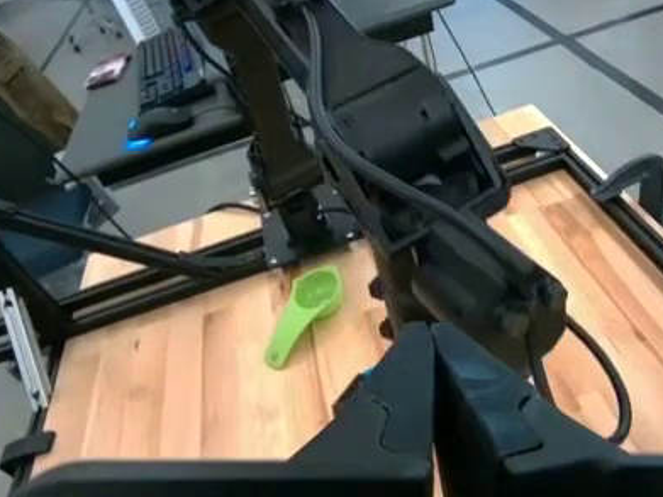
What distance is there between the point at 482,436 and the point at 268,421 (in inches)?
21.48

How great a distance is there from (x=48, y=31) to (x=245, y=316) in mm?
4763

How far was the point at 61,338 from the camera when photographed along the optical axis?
0.775 meters

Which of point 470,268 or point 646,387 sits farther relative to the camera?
point 646,387

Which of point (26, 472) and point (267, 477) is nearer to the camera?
point (267, 477)

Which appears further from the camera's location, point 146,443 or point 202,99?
point 202,99

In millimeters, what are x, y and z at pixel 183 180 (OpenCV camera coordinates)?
(-662, -309, 2572)

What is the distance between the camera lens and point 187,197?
2443mm

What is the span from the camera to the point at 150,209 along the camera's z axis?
2.454 m

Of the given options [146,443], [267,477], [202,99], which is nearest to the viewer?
[267,477]

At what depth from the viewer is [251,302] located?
0.726 m

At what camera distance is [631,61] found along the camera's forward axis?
8.324 ft

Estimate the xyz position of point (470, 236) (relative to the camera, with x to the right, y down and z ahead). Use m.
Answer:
(0.068, -0.006, 0.263)

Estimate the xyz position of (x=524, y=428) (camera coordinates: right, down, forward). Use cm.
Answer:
(2.3, 2.1, 6.3)

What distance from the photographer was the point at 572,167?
0.718m

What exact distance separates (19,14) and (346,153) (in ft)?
19.690

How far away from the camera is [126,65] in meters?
1.373

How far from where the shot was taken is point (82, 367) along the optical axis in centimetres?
72.9

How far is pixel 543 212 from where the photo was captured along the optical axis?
0.687 m

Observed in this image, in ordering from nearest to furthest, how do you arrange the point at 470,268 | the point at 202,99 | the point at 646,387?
the point at 470,268 < the point at 646,387 < the point at 202,99

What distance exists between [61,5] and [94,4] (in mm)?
360

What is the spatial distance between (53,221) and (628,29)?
3065mm

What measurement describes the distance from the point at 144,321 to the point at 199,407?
0.189m
